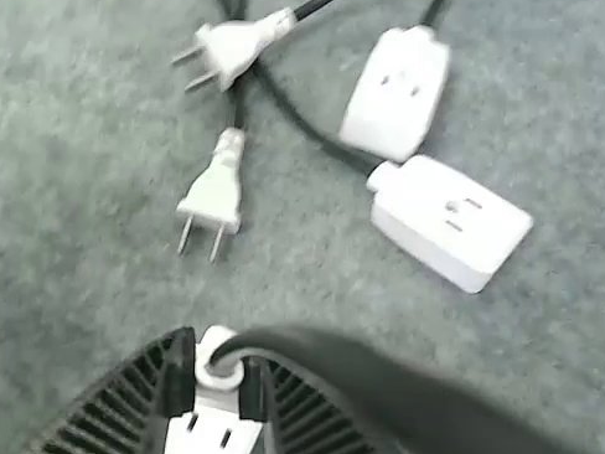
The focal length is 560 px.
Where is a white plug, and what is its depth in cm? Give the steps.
Pixel: (435, 212)
Endpoints: (375, 170), (506, 258)
Size in pixels = sqrt((506 - 375)**2 + (258 - 170)**2) = 158 px
Physical size ~ 5.7 cm
Depth = focal length * physical size / size in pixels = 560 * 5.7 / 158 = 20.2 cm
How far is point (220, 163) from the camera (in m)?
0.22
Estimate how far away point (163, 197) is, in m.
0.23
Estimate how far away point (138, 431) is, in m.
0.10
